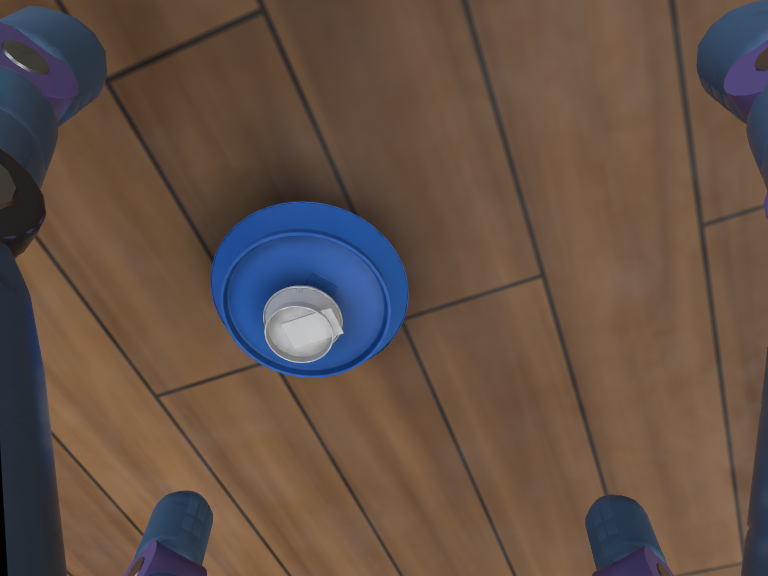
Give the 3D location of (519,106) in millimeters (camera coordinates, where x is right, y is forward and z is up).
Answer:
(61, 261, 82)

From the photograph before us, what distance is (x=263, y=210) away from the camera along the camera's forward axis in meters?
0.26

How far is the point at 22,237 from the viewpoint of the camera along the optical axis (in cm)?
7.8

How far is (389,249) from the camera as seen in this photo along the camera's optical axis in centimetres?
26.4

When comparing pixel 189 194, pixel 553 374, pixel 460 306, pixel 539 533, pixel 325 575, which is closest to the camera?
pixel 189 194

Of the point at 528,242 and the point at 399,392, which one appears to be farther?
the point at 399,392

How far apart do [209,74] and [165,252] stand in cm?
9.6

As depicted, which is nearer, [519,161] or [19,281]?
[19,281]

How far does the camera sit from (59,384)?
0.35 m

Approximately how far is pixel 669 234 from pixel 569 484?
0.18 metres

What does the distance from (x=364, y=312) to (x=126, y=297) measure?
141 millimetres

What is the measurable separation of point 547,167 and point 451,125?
2.00 inches

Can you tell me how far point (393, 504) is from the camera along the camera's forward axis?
39.4 centimetres

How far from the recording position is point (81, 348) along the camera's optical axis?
0.33 meters

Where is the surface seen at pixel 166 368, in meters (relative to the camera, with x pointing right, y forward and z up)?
(-0.129, 0.340, -0.048)

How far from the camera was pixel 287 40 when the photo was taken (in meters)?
0.25

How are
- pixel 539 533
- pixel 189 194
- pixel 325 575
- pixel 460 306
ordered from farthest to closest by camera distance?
pixel 325 575
pixel 539 533
pixel 460 306
pixel 189 194

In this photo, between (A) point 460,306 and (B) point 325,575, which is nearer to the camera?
(A) point 460,306

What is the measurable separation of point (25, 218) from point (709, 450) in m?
0.40

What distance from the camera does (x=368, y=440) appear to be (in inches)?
14.38

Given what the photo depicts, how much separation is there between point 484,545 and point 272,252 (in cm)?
28.4

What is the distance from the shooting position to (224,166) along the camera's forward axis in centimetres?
27.8

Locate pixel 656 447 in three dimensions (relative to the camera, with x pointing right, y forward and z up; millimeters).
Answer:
(172, 362, -101)
